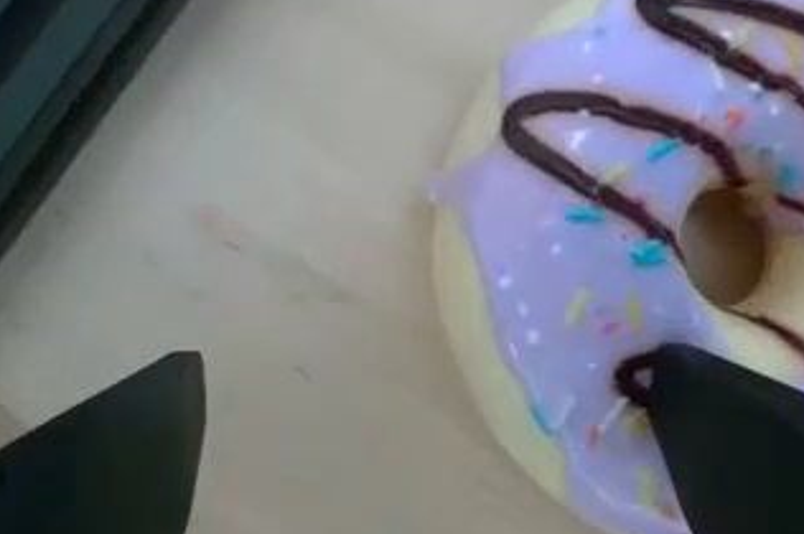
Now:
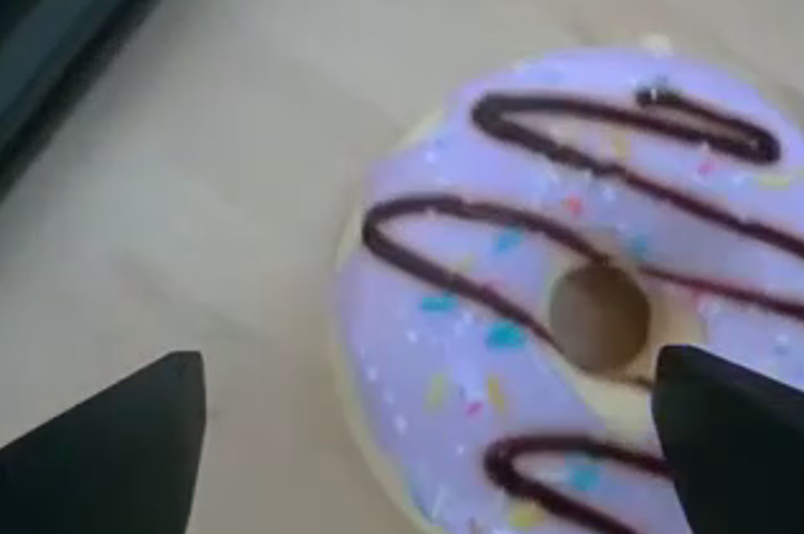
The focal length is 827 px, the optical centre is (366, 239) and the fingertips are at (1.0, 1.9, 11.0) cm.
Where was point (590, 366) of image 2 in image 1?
[714, 298]
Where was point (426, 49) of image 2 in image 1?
out of view
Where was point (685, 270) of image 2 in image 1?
out of view
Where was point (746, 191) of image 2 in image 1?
out of view
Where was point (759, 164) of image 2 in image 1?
out of view
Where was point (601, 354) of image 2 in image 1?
[721, 288]
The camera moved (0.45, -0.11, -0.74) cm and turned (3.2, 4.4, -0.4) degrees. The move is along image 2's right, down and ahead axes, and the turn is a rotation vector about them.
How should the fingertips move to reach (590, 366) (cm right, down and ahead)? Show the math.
Same point in image 1: (714, 298)
Lens distortion: small
Without the rotation = (714, 298) rotated by (-3.2, -4.4, 0.4) degrees = (643, 344)
Shift in x = 643 - 590 = 53 px
Pixels from centre = 643 - 366 = 277 px
Depth = (focal length * move right - pixels from centre * move ahead) / shift = (827 * 0.45 - 277 * (-0.74)) / 53 = (372.15 - (-204.98)) / 53 = 577.13 / 53 = 10.9 cm
Right of the camera = (x - centre x) * depth / focal length = (590 - 366) * 10.9 / 827 = 3.0 cm
Down from the camera = (y - centre y) * depth / focal length = (366 - 239) * 10.9 / 827 = 1.7 cm
From the fingertips = (right, down, depth) - fingertips = (3.0, 1.7, 10.9) - (1.0, 1.9, 11.0) = (2.0, -0.2, -0.1) cm
Would the fingertips close on that exact spot? yes
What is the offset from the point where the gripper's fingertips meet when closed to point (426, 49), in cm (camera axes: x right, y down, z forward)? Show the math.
Same point in image 1: out of view, so can't triangulate
Estimated depth ~ 14.9 cm
Right of the camera = (x - centre x) * depth / focal length = (426 - 366) * 14.9 / 827 = 1.1 cm
Down from the camera = (y - centre y) * depth / focal length = (49 - 239) * 14.9 / 827 = -3.4 cm
From the fingertips = (right, down, depth) - fingertips = (1.1, -3.4, 14.9) - (1.0, 1.9, 11.0) = (0.1, -5.3, 3.9) cm
Would the fingertips close on that exact spot? no
